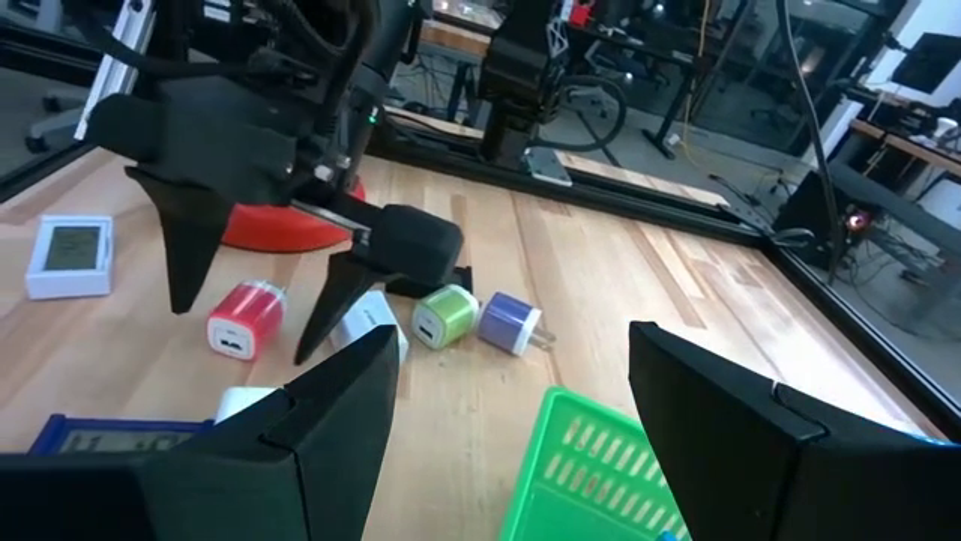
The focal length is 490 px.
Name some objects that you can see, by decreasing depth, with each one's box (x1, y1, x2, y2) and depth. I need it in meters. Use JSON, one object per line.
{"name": "computer monitor", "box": [892, 33, 961, 93], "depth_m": 3.245}
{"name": "purple usb charger", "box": [477, 292, 556, 356], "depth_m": 0.323}
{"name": "white digital thermometer", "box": [26, 215, 113, 299], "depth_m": 0.277}
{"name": "green plastic basket", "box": [500, 388, 689, 541], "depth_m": 0.242}
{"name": "blue digital device", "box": [29, 415, 213, 455], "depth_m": 0.199}

